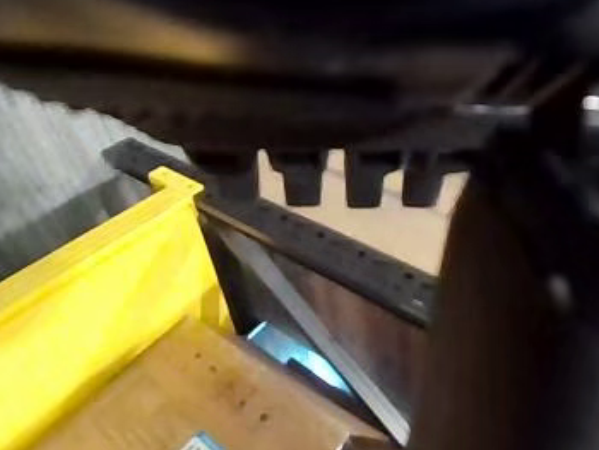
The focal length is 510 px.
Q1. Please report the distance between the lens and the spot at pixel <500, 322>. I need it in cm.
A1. 5.8 cm or so.

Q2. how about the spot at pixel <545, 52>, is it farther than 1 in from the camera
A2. Yes.

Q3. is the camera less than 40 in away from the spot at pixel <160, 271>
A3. Yes.

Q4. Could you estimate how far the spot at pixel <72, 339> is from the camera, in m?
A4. 0.542 m or so.

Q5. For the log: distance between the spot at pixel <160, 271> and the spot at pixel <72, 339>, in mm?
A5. 110 mm or so.

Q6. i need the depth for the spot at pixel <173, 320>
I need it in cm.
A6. It's about 62.7 cm away.

